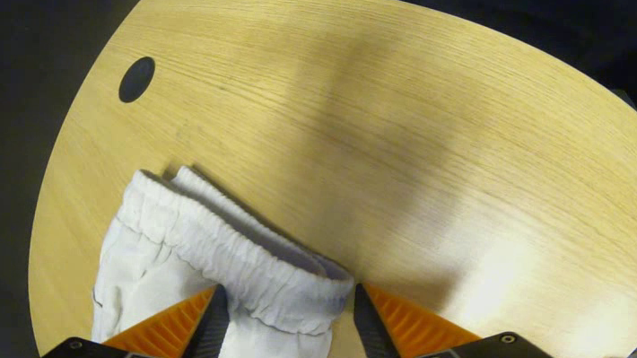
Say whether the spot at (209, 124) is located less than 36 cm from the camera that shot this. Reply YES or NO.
YES
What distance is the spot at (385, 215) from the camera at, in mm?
Approximately 159 mm
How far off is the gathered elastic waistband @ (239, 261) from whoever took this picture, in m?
Approximately 0.15 m
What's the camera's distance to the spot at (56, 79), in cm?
Approximately 24 cm
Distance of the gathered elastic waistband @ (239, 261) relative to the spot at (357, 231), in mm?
Approximately 69 mm
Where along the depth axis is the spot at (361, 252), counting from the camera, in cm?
Approximately 16 cm
